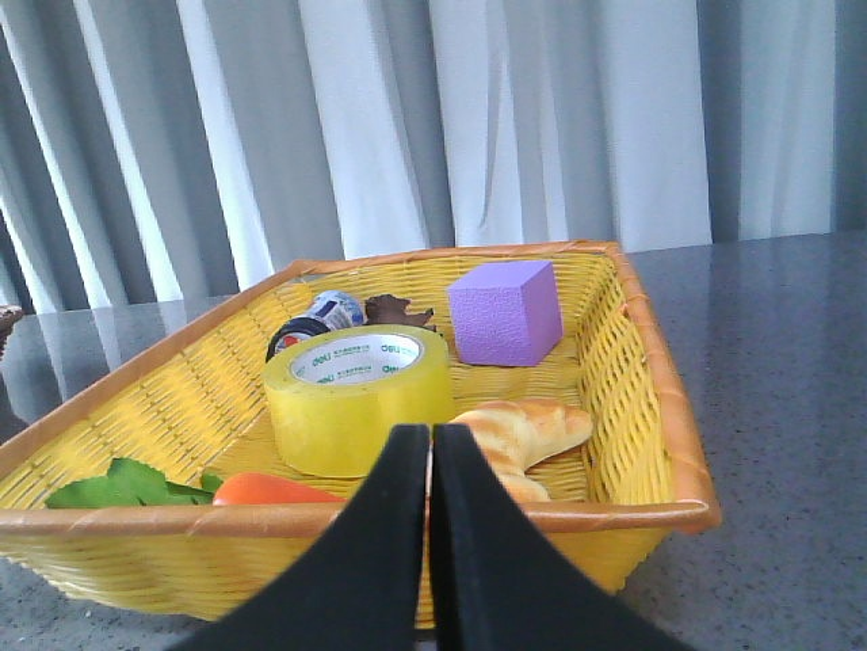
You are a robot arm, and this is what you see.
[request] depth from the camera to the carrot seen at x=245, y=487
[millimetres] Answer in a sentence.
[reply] The carrot seen at x=245, y=487 is at a depth of 273 mm.
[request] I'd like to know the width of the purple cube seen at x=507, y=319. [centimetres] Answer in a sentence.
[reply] For the purple cube seen at x=507, y=319, the width is 8.0 cm.
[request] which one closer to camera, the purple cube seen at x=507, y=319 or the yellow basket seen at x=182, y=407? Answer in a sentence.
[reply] Checking the purple cube seen at x=507, y=319 against the yellow basket seen at x=182, y=407, the one with less depth is the yellow basket.
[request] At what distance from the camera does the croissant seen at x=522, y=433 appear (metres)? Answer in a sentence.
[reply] The z-distance from the camera to the croissant seen at x=522, y=433 is 0.325 m.
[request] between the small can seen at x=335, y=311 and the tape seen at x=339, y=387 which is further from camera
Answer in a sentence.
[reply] Comparing the tape seen at x=339, y=387 and the small can seen at x=335, y=311, the more distant object is the small can.
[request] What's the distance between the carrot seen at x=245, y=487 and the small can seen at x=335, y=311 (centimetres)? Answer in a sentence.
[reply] Measured point to point, the carrot seen at x=245, y=487 and the small can seen at x=335, y=311 are 24.5 cm apart.
